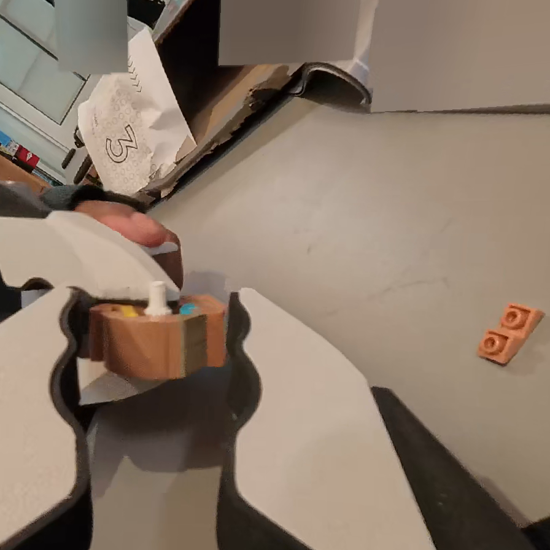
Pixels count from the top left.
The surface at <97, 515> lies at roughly 10 inches from the camera.
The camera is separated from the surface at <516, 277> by 6 inches.
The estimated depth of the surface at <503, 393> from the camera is 6 inches.
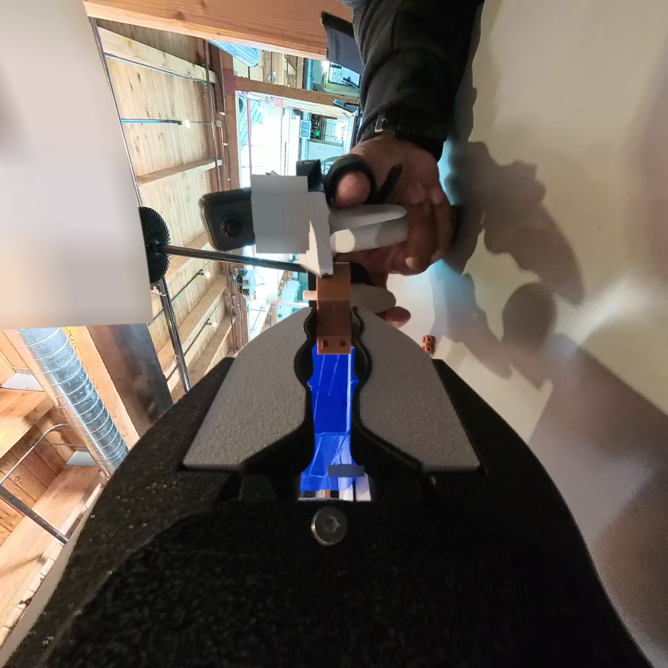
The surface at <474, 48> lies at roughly 9 inches from the camera.
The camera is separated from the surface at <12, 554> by 96 inches.
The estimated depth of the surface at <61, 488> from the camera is 114 inches.
